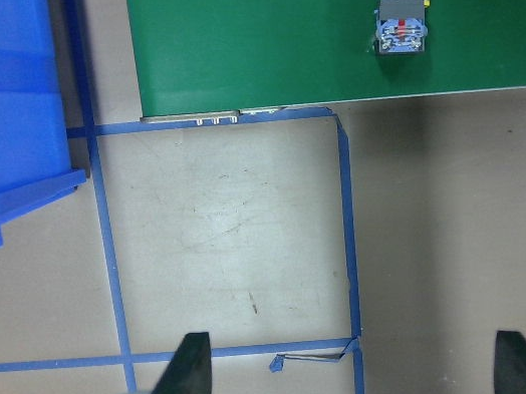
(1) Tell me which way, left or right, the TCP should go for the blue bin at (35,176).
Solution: Left, no doubt.
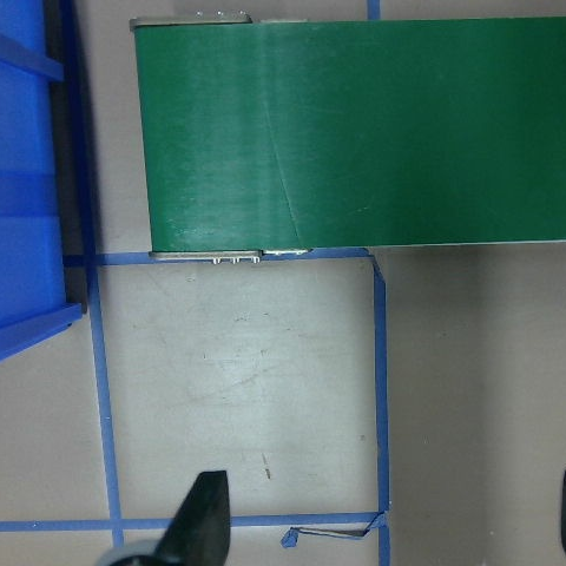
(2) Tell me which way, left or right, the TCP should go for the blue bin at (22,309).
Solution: Left, no doubt.
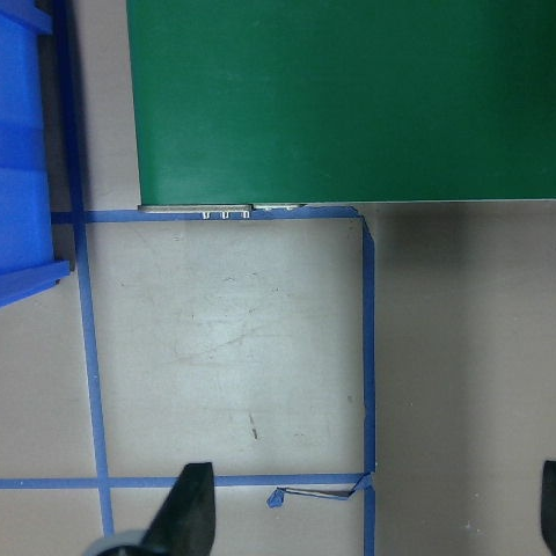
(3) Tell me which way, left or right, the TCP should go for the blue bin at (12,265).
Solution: Left, no doubt.
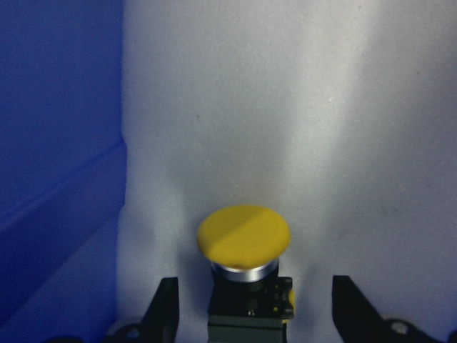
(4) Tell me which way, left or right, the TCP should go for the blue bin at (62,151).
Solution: Left, no doubt.
